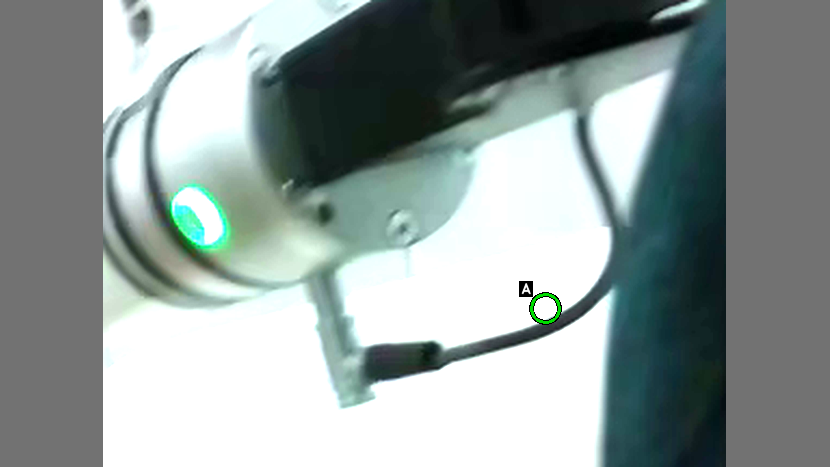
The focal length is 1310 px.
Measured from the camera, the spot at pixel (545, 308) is 599 mm away.
